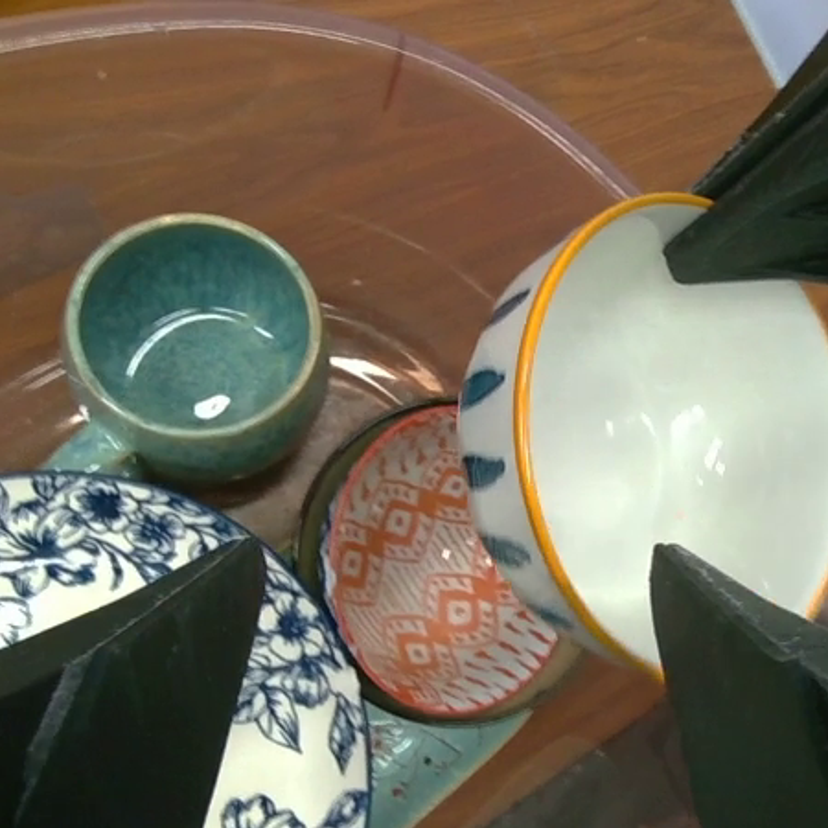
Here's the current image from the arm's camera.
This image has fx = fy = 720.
Question: If the blue-floral plate seen at x=10, y=556 were pushed directly toward the centre of the photo, which way would it move in the image, right or left? Return JSON.
Answer: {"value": "right"}

Question: Which side edge of the image, right or left, would the orange-rimmed white bowl seen at x=643, y=409 reach if pushed sideways along the longest route out? Return JSON.
Answer: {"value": "left"}

